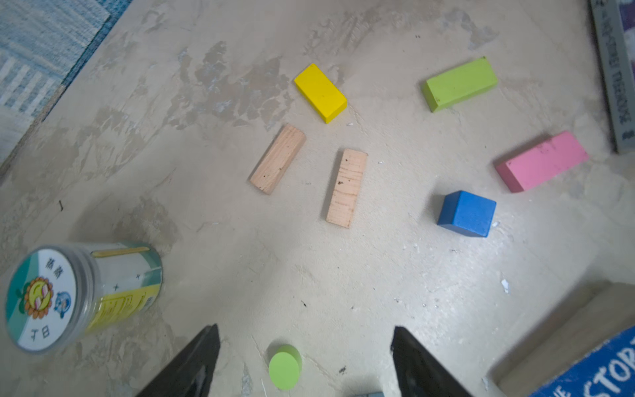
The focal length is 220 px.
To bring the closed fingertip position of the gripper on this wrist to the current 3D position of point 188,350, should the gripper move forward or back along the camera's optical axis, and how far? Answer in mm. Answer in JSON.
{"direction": "back", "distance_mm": 19}

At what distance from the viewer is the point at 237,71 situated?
290 millimetres

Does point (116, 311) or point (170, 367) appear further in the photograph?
point (116, 311)

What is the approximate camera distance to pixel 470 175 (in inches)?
8.74

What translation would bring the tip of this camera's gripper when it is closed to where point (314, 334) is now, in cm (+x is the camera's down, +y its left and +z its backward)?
(8.4, -1.0, -13.1)

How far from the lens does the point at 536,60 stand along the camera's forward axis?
0.228 metres

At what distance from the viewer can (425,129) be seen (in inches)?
9.32

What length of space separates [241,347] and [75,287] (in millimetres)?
155

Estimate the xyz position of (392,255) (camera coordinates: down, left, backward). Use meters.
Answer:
(0.060, -0.088, -0.224)

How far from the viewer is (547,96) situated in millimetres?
221

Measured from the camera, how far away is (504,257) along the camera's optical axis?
0.675 ft

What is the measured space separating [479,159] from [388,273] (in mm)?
140

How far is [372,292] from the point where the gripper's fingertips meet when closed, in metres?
0.151

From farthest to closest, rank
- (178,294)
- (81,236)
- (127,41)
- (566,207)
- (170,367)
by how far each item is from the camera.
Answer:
1. (127,41)
2. (81,236)
3. (178,294)
4. (566,207)
5. (170,367)

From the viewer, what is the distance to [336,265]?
232mm

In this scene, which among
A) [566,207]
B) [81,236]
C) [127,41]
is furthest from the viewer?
[127,41]

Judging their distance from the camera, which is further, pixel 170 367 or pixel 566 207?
pixel 566 207

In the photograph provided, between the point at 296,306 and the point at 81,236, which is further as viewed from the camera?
the point at 81,236

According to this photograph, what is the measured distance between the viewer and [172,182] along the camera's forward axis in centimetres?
28.2

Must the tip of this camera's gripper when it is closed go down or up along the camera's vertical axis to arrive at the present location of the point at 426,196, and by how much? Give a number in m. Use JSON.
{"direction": "up", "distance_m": 0.046}

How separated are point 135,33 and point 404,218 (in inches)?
17.62

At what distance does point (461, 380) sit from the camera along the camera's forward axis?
0.647 feet

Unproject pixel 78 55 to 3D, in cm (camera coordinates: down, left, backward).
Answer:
(-20.7, 36.7, -35.8)

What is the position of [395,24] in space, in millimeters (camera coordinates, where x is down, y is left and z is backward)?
(-184, -107, -261)

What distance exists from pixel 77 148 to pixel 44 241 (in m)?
0.127

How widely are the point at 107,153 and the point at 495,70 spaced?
48.6 centimetres

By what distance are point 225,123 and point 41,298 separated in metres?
0.226
